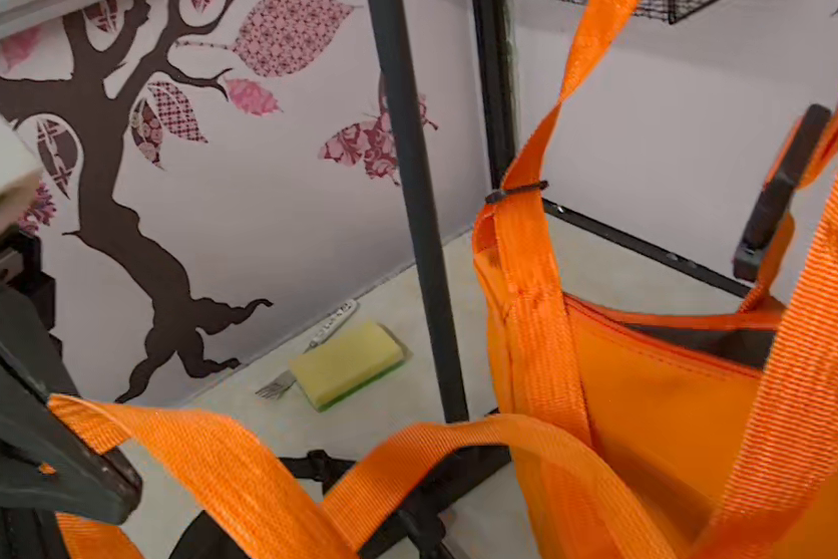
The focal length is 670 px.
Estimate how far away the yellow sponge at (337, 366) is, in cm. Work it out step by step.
Real size ≈ 11.9 cm
Edge pixels: (301, 388), (391, 336)
Size in the image = √((391 - 301)² + (388 - 336)²) = 104 px
Depth = focal length × real size / size in the image = 670 × 11.9 / 104 = 76.7 cm
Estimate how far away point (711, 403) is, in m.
0.316
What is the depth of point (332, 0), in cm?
79.5
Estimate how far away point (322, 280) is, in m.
0.932
